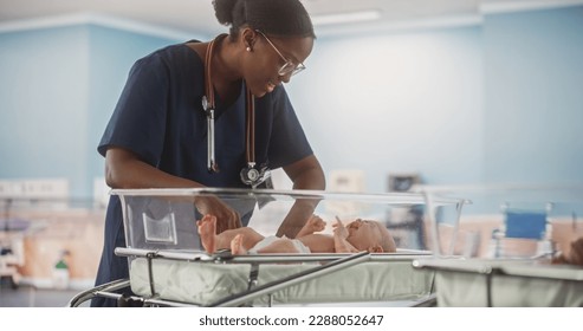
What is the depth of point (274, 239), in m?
2.927
